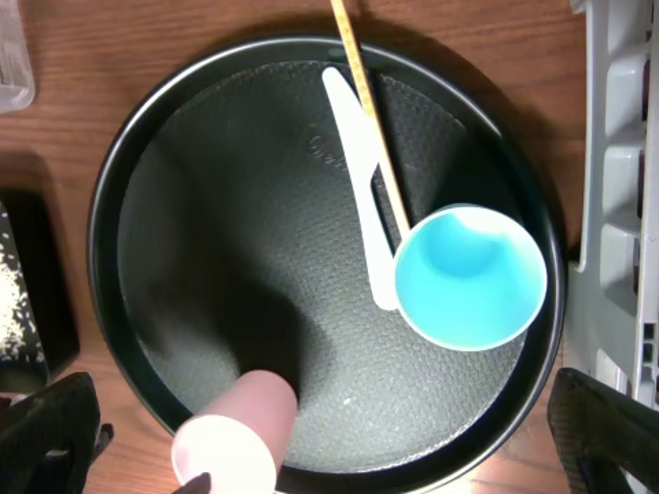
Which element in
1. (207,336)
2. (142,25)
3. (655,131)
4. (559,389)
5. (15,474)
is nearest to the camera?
(15,474)

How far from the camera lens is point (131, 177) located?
35.5cm

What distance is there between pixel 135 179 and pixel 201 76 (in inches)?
4.07

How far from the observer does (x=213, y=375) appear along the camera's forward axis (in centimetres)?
38.3

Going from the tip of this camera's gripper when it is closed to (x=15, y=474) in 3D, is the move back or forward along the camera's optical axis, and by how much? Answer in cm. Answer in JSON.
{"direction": "back", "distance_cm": 2.7}

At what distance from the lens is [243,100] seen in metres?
0.321

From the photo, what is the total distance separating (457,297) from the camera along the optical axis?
0.278 metres

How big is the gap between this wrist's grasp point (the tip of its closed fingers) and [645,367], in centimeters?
18.5

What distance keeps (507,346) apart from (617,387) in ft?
0.279

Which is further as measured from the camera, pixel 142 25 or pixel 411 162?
pixel 142 25

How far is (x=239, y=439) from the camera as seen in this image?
0.943 feet

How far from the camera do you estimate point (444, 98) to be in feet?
0.913

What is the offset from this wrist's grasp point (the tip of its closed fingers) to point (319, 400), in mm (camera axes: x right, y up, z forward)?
(-7, -90, 268)

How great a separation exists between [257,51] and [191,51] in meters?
0.062

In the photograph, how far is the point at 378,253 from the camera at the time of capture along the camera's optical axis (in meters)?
0.316

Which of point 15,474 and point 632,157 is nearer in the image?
point 15,474

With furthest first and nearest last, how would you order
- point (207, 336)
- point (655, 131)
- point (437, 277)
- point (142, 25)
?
1. point (207, 336)
2. point (142, 25)
3. point (437, 277)
4. point (655, 131)

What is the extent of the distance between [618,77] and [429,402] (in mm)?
245

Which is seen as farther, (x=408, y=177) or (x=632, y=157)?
(x=408, y=177)

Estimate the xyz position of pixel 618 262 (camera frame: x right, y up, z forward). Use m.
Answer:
(0.149, -0.008, 0.230)

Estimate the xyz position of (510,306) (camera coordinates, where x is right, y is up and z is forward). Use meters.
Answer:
(0.097, -0.032, 0.242)

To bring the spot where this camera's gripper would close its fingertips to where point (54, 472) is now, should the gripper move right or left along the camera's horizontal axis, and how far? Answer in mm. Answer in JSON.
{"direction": "left", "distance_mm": 48}

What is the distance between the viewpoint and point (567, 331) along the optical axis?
30.3cm

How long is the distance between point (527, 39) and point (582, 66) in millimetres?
37

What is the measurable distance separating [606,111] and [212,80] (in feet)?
0.811

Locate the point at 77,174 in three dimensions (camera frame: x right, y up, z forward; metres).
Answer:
(-0.214, 0.061, 0.373)

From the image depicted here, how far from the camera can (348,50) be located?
0.888 ft
